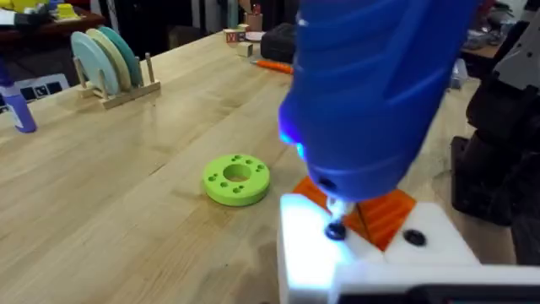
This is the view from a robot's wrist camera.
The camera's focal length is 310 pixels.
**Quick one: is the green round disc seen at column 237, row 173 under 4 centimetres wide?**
nope

